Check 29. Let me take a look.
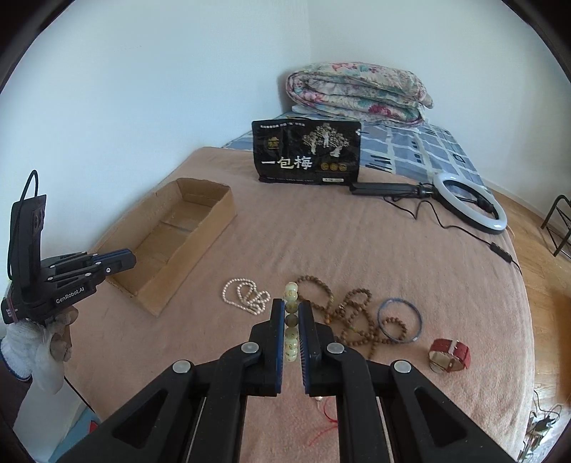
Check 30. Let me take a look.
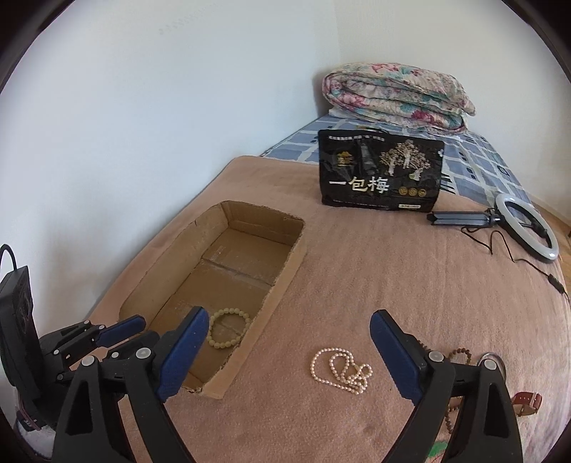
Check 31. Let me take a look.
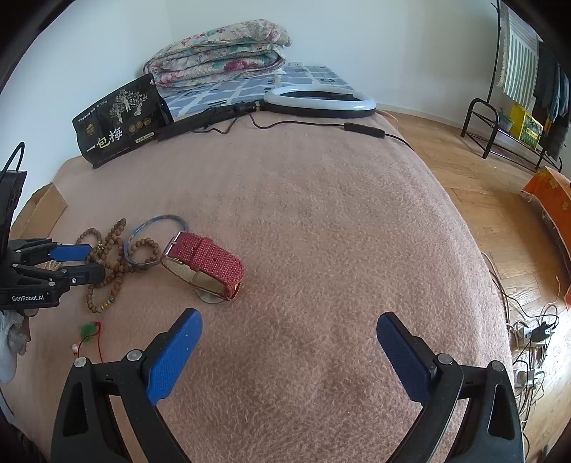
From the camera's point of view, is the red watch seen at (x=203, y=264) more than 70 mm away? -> Yes.
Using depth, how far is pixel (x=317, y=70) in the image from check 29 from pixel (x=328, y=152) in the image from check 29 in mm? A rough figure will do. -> About 759 mm.
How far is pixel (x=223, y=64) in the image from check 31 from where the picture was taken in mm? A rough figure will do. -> About 739 mm.
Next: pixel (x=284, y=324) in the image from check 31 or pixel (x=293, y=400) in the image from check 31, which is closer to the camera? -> Pixel (x=293, y=400) in the image from check 31.
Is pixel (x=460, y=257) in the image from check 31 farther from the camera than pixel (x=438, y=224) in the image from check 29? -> No.
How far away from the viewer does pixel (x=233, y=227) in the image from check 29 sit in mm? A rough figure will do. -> About 402 mm.
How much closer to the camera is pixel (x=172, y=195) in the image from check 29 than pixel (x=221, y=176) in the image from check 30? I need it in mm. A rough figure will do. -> 111 mm.
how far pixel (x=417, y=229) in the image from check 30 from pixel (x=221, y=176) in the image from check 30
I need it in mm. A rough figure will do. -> About 480 mm.
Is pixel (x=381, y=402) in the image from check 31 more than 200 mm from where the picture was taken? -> No.
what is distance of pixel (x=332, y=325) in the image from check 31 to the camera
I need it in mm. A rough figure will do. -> About 138 mm.
